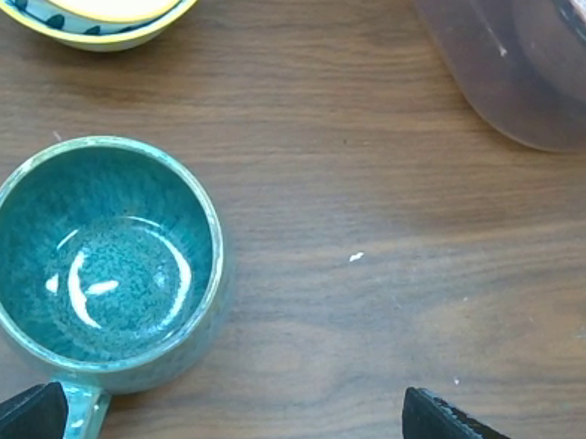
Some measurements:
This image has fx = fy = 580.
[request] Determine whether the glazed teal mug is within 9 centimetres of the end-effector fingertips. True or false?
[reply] false
